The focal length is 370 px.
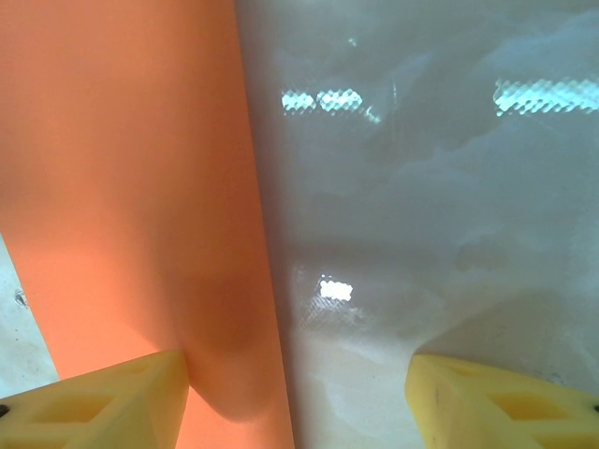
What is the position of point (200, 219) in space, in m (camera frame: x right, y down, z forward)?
(-0.022, -0.002, 0.083)

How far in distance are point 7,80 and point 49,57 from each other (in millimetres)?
15

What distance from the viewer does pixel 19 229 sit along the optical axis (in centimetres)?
10.3

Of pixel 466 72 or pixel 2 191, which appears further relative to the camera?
pixel 2 191

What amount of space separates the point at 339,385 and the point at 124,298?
62mm

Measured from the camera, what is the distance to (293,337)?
0.306 feet

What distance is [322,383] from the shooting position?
97 mm

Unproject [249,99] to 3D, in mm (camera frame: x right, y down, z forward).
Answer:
(-10, -26, 74)

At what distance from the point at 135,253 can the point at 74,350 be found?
51 millimetres

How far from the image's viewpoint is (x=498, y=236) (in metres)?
0.071

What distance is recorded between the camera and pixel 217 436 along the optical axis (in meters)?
0.108

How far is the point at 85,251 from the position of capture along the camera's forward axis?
0.098 metres

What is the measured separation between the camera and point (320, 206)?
78 millimetres

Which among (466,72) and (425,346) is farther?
(425,346)

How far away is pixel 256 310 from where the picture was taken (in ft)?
0.300

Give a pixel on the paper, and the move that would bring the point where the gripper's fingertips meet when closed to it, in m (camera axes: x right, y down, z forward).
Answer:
(131, 187), offset (-0.040, -0.045, -0.007)

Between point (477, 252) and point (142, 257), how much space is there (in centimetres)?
7.7
